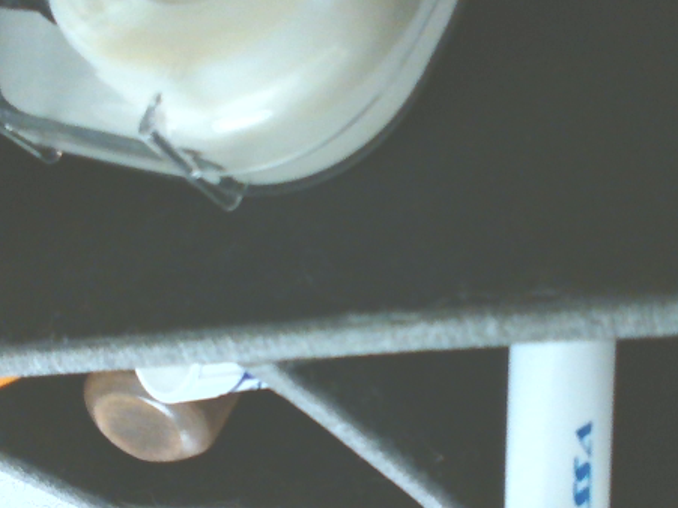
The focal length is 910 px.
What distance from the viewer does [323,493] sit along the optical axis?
180 mm

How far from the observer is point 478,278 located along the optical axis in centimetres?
9.4

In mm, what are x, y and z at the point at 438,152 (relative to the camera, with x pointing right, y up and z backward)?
(13, 13, -116)

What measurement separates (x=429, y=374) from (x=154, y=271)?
50mm

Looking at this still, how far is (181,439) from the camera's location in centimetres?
16.4

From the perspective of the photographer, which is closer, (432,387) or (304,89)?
(304,89)

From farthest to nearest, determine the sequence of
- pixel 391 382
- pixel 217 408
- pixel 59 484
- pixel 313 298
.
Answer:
pixel 59 484 > pixel 217 408 > pixel 391 382 > pixel 313 298

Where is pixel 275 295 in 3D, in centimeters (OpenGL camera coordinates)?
(-0.7, -0.5, -10.7)

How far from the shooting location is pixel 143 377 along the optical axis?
0.145 meters

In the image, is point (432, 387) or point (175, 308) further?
point (432, 387)

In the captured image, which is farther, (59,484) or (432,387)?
(59,484)

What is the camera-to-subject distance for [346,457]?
18.4cm

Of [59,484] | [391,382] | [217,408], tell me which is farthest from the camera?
[59,484]

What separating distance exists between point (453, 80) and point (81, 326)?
6.1cm

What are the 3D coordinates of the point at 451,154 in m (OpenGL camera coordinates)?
(0.014, 0.012, -0.115)

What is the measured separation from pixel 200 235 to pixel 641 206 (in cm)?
6.0

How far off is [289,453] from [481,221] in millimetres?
105

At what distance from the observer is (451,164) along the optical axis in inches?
4.44

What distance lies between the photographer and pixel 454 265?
0.320 feet

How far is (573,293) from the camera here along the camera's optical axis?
0.284 ft

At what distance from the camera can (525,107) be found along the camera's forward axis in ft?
0.379

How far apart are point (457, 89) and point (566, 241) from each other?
0.131ft

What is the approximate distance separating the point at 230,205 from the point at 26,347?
0.034m
